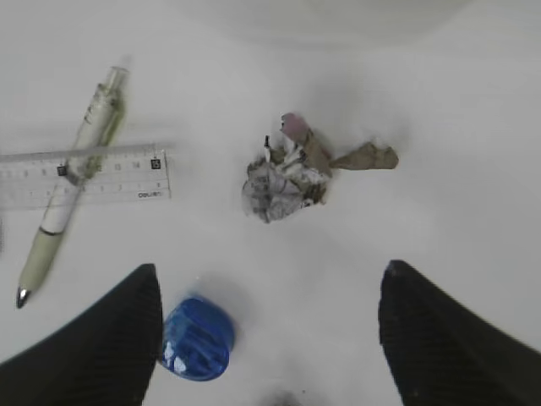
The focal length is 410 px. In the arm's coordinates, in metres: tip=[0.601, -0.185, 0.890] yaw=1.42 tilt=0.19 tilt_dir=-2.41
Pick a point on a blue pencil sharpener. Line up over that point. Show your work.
Blue pencil sharpener: pixel (198, 329)
Going straight down, the gripper lands at: (290, 186)
Gap right in the image ≈ -0.047 m
Gap up in the image ≈ -0.077 m
Image right, in the arm's axes = (cos(yaw), sin(yaw)) = (cos(1.42), sin(1.42)) = (0.150, 0.989)
Image up, in the arm's axes = (-sin(yaw), cos(yaw)) = (-0.989, 0.150)
Move = gap right × image right + gap up × image up = -0.047 × (0.150, 0.989) + (-0.077) × (-0.989, 0.150) = (0.069, -0.058) m
Target = tip + move = (0.601, -0.185) + (0.069, -0.058) = (0.670, -0.243) m
Distance to move = √(0.069² + (-0.058)²) = 0.090 m
Lined up already (within 0.02 m)? 0.090 ≥ 0.02, so no
